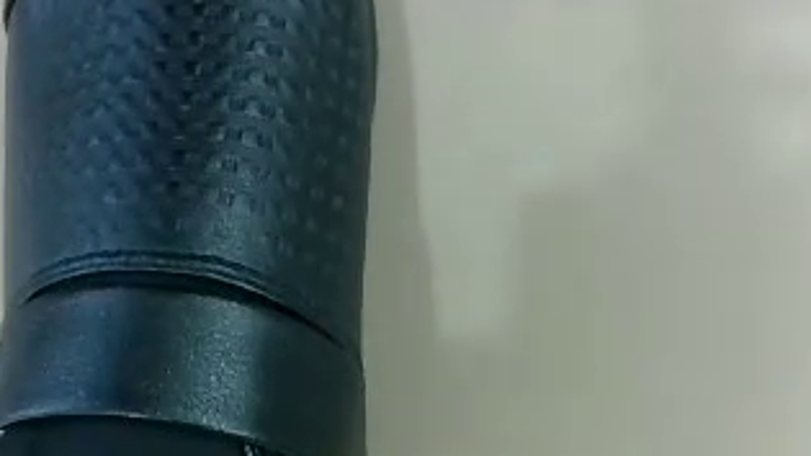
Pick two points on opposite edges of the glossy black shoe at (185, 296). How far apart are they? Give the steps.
Physical span ≈ 6.5 cm
Edge pixels: (8, 299), (358, 294)
Span in the image = √((358 - 8)² + (299 - 294)²) = 350 px
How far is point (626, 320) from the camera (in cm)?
21.6
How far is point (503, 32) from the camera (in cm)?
20.1
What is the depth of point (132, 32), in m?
0.164
